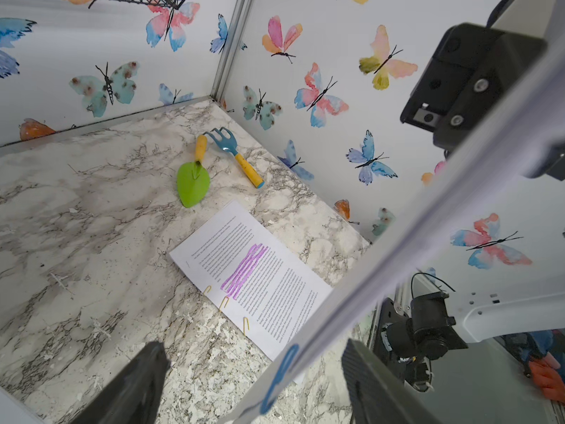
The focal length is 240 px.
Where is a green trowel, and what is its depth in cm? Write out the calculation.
Location: (193, 175)
Edges: (178, 171), (206, 171)
Apparent span = 206 - 178 = 28 px
Actual span ~ 6.1 cm
Depth = focal length * actual span / apparent span = 240 * 6.1 / 28 = 52.3 cm
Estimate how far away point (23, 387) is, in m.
0.263
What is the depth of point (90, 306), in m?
0.329
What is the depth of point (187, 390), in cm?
32.3
